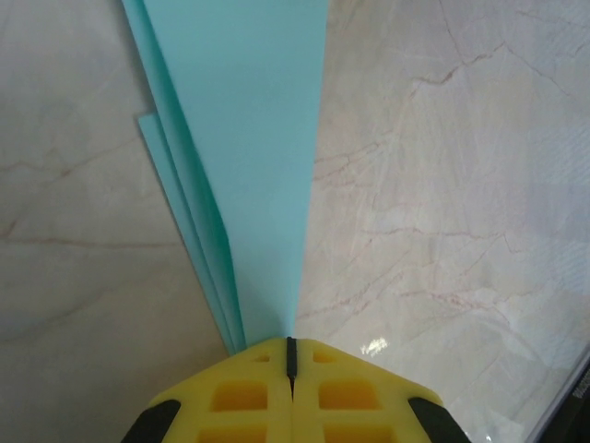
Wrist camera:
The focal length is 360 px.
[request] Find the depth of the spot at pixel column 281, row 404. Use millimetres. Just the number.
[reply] 61
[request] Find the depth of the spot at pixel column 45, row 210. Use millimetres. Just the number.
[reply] 61
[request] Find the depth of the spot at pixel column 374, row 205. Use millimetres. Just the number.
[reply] 114
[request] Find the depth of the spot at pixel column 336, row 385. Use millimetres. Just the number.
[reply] 69
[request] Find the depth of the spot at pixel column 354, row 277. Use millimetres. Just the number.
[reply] 113
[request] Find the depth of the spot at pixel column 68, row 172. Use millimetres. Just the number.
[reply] 63
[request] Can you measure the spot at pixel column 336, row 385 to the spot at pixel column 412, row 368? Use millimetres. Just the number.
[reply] 87
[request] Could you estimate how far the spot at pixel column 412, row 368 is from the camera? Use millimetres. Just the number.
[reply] 142
